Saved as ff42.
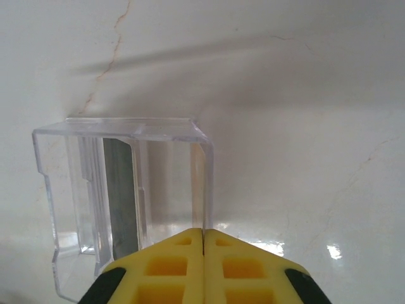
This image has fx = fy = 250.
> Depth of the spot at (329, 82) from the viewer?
Its depth is about 137 millimetres.
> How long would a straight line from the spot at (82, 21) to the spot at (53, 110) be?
63 millimetres
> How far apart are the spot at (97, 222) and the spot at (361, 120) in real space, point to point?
My estimate is 182 millimetres.
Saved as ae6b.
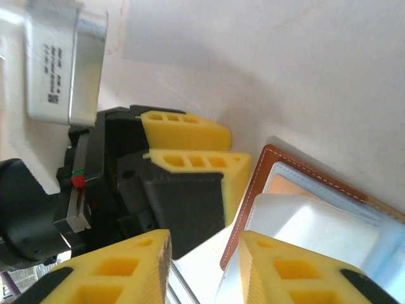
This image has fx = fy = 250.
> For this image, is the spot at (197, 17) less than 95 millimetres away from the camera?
no
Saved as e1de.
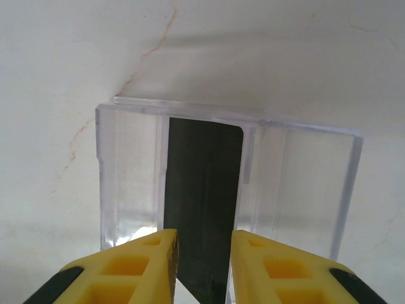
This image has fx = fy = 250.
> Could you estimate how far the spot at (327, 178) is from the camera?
Estimated at 142 millimetres.
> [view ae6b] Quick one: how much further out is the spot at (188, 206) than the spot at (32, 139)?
The spot at (188, 206) sits 23 millimetres further back.
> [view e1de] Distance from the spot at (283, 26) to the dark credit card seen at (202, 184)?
Best guess: 93 millimetres.
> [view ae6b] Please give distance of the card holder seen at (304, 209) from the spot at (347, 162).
My estimate is 35 millimetres.
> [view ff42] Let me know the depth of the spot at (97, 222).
Estimated at 178 millimetres.
